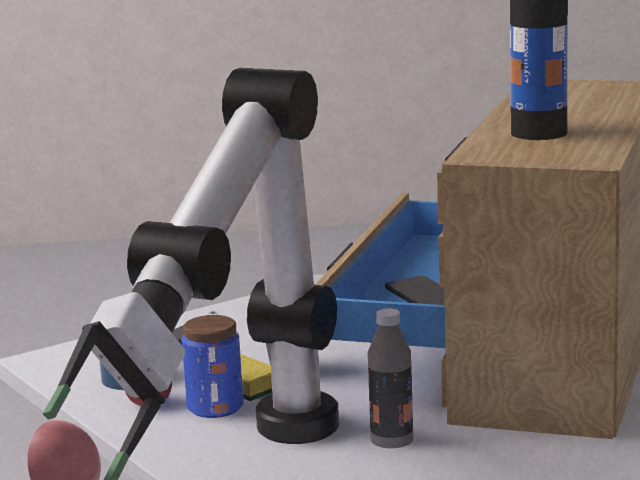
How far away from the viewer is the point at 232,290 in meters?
4.77

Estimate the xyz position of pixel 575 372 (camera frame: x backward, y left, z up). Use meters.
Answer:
(-2.058, -0.330, -0.171)

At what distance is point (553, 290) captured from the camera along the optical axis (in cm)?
203.4

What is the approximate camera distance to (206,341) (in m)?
2.15

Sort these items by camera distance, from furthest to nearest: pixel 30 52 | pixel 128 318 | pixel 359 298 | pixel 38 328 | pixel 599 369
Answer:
pixel 30 52 > pixel 38 328 > pixel 359 298 > pixel 599 369 > pixel 128 318

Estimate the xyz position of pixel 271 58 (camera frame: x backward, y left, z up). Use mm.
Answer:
(-5176, 157, 589)

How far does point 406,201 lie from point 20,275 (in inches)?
104.10

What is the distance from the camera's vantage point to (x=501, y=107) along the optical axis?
7.618ft

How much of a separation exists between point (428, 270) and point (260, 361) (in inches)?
12.25

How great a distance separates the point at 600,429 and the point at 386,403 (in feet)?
0.92

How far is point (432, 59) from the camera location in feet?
17.10

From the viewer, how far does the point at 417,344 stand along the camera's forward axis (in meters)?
2.14

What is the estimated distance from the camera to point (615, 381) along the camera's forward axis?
2052 millimetres

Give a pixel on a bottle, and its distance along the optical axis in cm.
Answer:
(390, 383), 204.5 cm

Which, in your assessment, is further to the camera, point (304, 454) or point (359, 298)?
point (359, 298)

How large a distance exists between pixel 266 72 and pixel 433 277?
1.841 feet

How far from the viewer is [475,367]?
82.64 inches

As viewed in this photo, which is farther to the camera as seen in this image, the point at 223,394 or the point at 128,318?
the point at 223,394
